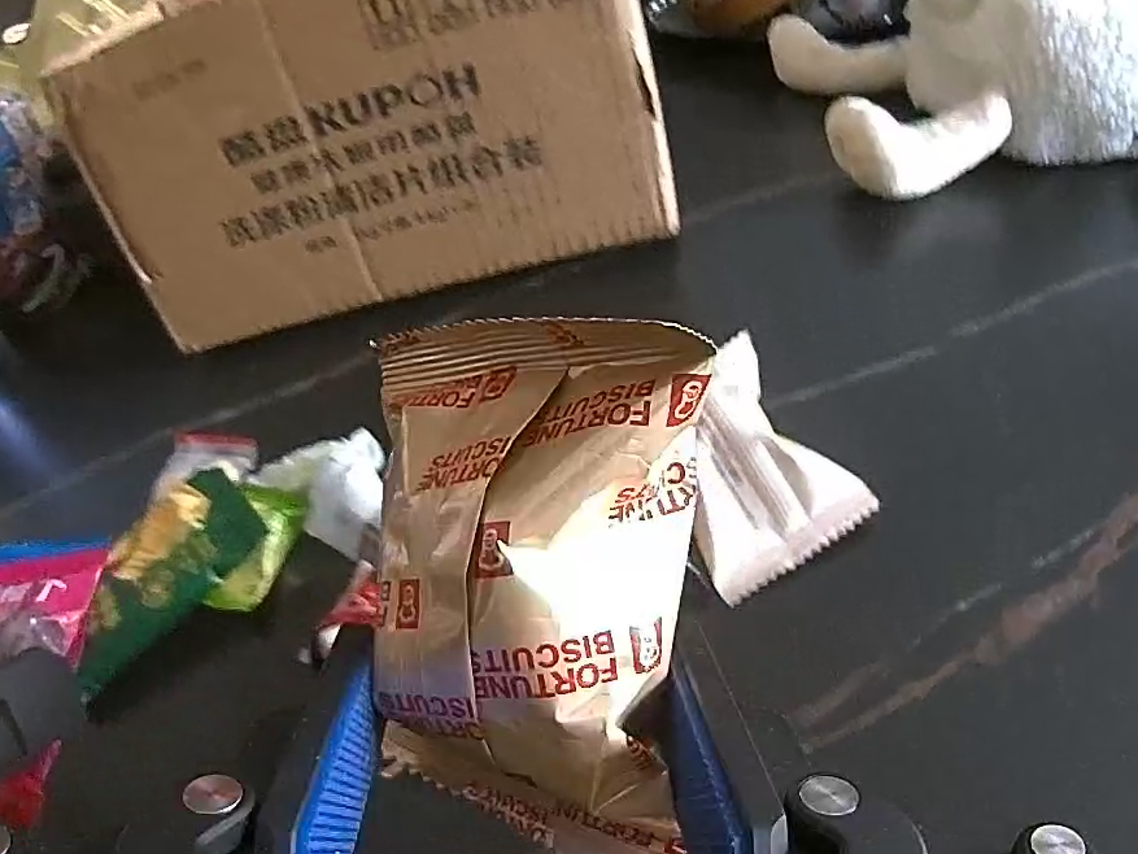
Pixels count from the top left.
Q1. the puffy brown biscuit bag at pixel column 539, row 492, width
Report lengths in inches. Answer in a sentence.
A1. From the image, the width of the puffy brown biscuit bag at pixel column 539, row 492 is estimated at 1.5 inches.

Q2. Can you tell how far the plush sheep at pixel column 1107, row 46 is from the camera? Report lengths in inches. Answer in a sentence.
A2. From the viewpoint of this photo, the plush sheep at pixel column 1107, row 46 is 10.0 inches away.

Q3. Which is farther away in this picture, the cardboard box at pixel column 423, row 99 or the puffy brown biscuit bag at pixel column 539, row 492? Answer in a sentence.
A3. Of the cardboard box at pixel column 423, row 99 and the puffy brown biscuit bag at pixel column 539, row 492, the more remote from the camera is the cardboard box.

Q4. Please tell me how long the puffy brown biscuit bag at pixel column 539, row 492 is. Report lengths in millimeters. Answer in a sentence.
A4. The physical length of the puffy brown biscuit bag at pixel column 539, row 492 comes to roughly 74 millimeters.

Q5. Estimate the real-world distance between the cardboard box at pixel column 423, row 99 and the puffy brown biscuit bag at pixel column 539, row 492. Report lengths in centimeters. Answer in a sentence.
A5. The straight-line distance between the cardboard box at pixel column 423, row 99 and the puffy brown biscuit bag at pixel column 539, row 492 is 21.6 centimeters.

